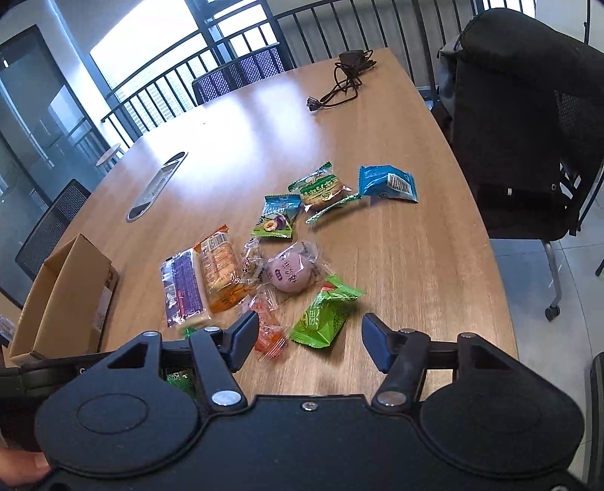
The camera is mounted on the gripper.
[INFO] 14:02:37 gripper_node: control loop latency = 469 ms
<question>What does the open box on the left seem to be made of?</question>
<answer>It seems to be made of brown cardboard.</answer>
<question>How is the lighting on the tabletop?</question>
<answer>Bright light from the windows leaves a glare on the far part of the tabletop.</answer>
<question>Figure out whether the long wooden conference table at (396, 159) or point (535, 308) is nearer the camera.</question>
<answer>The long wooden conference table at (396, 159) is nearer.</answer>
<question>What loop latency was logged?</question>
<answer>469 ms</answer>
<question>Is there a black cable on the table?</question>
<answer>Yes, near the far end.</answer>
